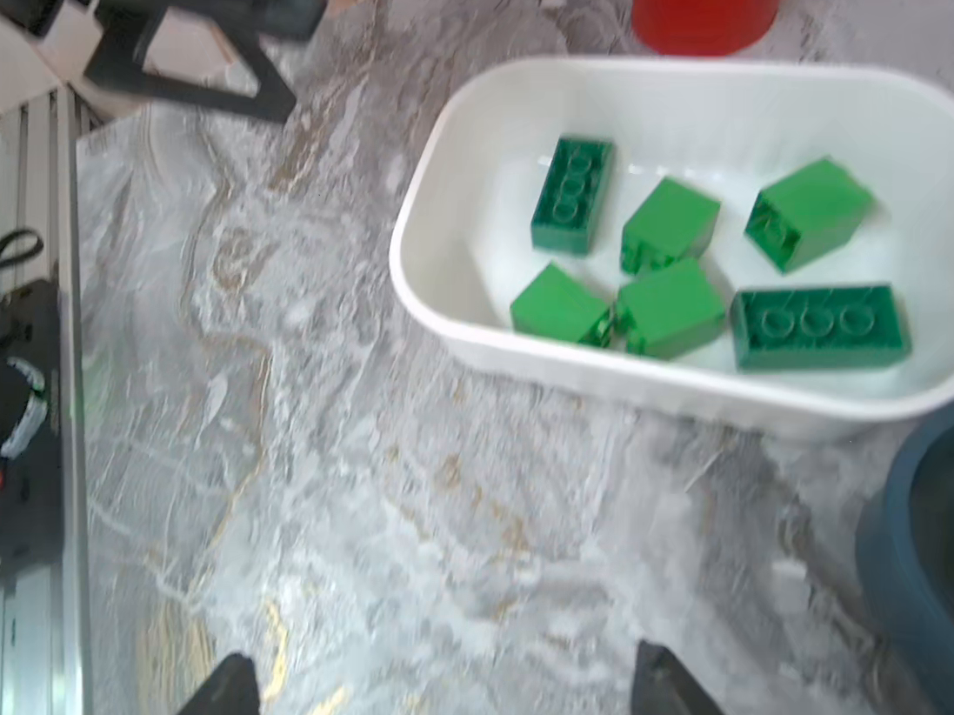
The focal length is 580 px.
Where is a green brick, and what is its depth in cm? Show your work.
Location: (669, 228)
Endpoints: (648, 269), (691, 189)
Size in the image = √((691 - 648)² + (269 - 189)²) = 91 px
Real size ≈ 4.6 cm
Depth = focal length · real size / size in the image = 580 · 4.6 / 91 = 29.3 cm
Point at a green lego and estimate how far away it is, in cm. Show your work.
Location: (814, 206)
Endpoints: (788, 175), (828, 250)
Size in the image = √((828 - 788)² + (250 - 175)²) = 85 px
Real size ≈ 4.0 cm
Depth = focal length · real size / size in the image = 580 · 4.0 / 85 = 27.3 cm
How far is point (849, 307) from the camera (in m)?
0.262
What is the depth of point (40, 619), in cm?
31.8
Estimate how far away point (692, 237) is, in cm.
28.5
